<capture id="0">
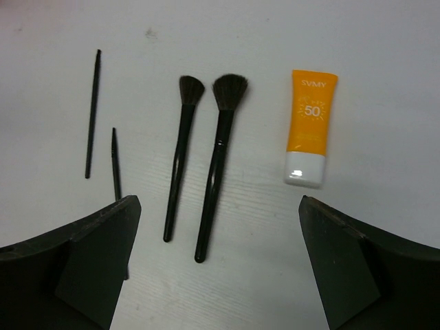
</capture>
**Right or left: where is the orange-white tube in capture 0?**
right

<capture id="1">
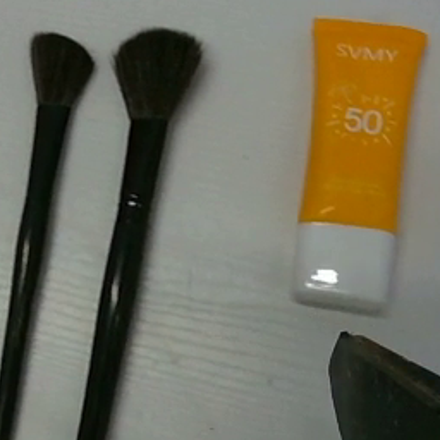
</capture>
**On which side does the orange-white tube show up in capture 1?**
right

